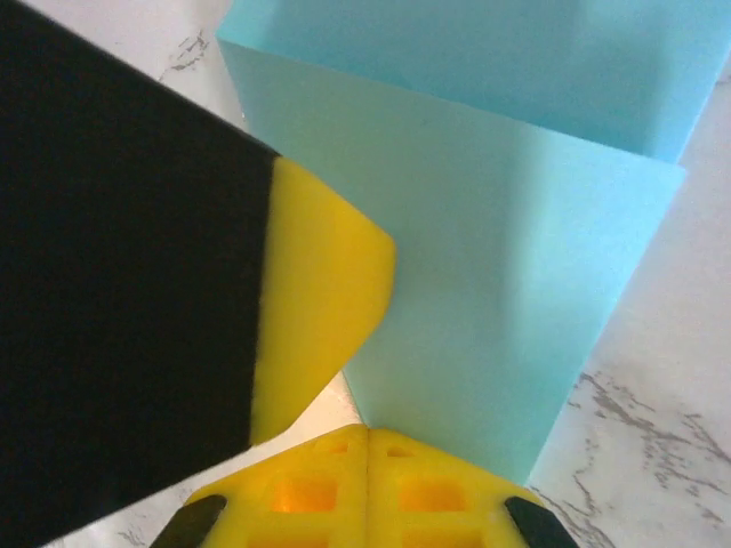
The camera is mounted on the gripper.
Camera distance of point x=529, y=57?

7.5 cm

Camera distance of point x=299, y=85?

9.8 cm

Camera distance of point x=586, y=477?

7.6 cm

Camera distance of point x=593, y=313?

7.3 cm

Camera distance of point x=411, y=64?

8.6 cm

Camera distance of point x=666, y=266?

7.0 cm

